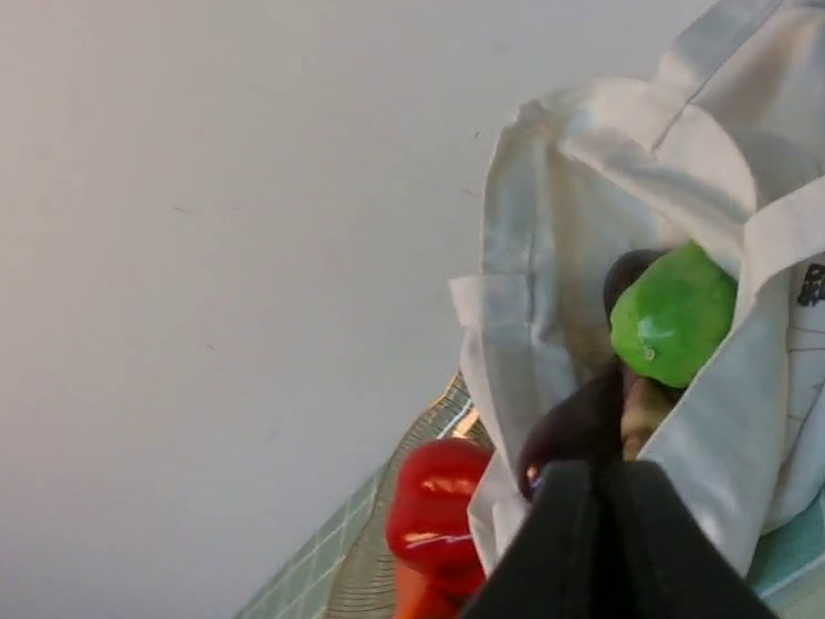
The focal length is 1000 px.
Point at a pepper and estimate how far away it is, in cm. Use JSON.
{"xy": [444, 467], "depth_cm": 44.4}
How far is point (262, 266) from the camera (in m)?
0.631
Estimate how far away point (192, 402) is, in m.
0.708
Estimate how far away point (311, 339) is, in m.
0.672
